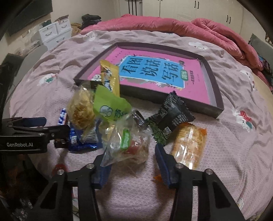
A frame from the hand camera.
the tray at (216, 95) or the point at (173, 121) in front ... the point at (173, 121)
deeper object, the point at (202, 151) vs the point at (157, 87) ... the point at (157, 87)
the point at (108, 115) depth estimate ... 11.9cm
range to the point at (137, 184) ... 10.8cm
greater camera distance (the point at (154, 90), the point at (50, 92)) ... the point at (50, 92)
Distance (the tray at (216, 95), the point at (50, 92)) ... 39.5cm
